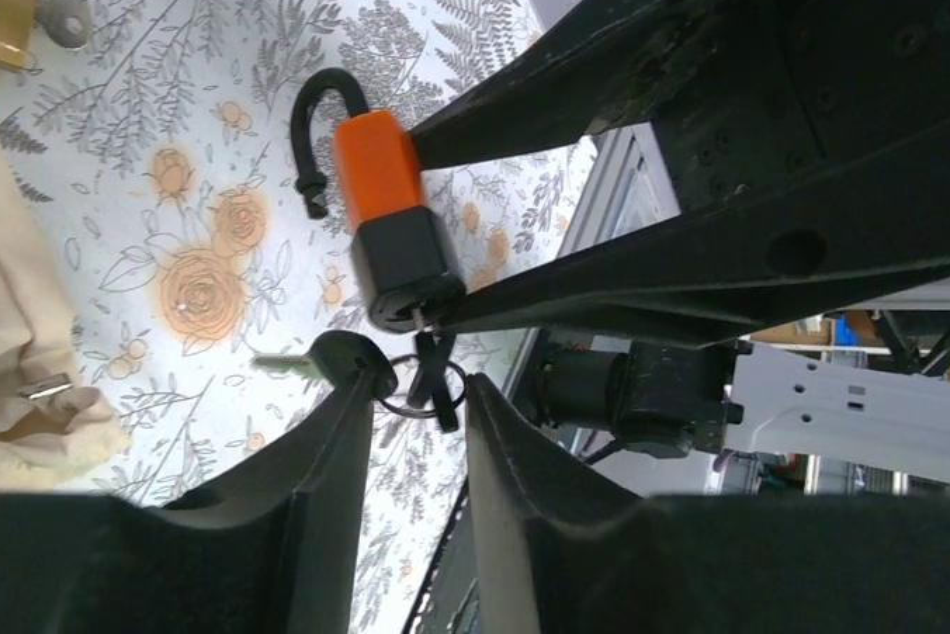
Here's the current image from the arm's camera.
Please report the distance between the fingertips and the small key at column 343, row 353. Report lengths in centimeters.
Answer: 2.0
